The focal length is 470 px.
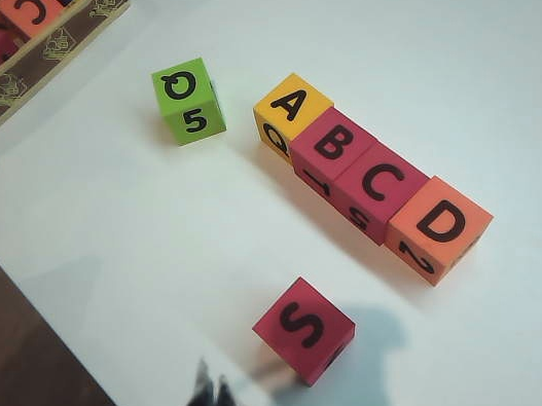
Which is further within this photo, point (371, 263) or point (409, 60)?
point (409, 60)

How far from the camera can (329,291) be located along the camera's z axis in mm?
377

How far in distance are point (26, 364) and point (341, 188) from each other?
113.4 centimetres

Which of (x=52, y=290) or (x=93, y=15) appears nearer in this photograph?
(x=52, y=290)

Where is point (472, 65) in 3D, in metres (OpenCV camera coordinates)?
(0.188, -0.128, 0.447)

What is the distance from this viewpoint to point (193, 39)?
20.29 inches

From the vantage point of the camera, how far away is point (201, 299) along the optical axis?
389mm

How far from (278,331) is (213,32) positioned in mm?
344

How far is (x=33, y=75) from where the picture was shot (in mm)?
506

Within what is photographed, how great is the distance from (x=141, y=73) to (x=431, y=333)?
38.5 centimetres

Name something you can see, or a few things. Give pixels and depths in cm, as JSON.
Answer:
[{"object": "lime-green block", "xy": [187, 99], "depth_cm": 41.7}]

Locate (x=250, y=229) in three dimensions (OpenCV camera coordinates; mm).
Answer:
(-18, 24, 410)

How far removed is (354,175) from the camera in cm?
36.1

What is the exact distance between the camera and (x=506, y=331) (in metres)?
0.346

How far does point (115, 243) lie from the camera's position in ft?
1.390

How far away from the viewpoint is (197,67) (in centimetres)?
43.1

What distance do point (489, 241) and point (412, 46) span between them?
207 millimetres

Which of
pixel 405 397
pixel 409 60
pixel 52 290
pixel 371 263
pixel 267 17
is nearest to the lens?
pixel 405 397
